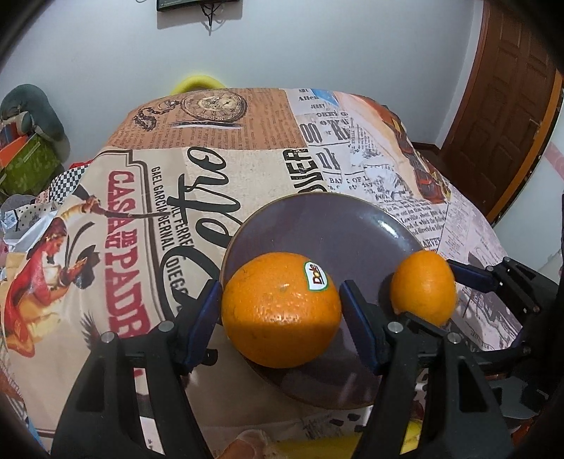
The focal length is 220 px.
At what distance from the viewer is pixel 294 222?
0.193 metres

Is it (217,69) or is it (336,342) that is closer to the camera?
(336,342)

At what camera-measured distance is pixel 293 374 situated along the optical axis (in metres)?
0.113

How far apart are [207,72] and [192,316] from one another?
1.162 meters

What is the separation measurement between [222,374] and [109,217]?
0.205 metres

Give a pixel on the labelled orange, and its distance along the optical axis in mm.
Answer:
[282, 309], 91 mm

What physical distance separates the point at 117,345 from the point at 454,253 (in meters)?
0.317

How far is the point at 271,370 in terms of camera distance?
0.362ft

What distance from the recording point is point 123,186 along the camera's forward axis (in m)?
0.217

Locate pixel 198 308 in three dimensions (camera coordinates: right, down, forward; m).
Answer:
(-0.037, 0.035, 0.085)

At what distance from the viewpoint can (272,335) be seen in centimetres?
8.8

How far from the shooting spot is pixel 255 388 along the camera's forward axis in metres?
0.115

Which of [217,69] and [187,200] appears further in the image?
[217,69]

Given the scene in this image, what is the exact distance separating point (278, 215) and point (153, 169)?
191mm

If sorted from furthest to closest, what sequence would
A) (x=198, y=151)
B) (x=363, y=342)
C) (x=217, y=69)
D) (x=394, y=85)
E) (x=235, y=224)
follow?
(x=394, y=85)
(x=217, y=69)
(x=198, y=151)
(x=235, y=224)
(x=363, y=342)

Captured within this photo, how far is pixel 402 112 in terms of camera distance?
1.318 m

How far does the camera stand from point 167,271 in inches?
6.27

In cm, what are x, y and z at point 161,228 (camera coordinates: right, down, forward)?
(-12.3, 0.1, 19.5)
